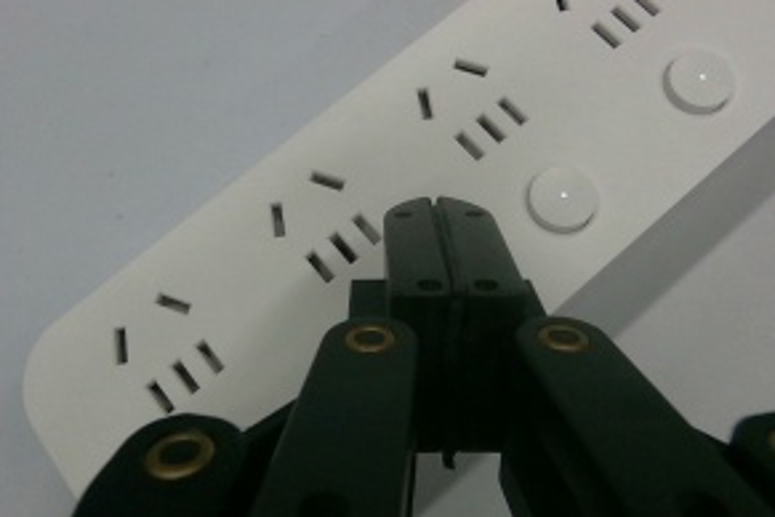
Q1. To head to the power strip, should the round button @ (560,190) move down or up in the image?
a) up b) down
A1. a

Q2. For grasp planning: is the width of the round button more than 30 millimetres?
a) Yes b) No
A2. b

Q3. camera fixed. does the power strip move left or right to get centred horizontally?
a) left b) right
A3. a

